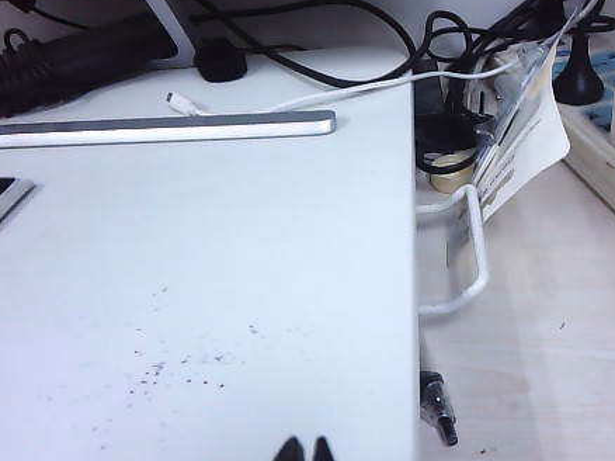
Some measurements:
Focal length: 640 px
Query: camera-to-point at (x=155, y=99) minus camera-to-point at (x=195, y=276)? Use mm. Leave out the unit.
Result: 179
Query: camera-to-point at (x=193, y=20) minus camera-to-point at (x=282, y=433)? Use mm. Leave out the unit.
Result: 302
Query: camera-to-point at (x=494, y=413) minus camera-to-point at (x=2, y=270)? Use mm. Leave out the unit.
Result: -48
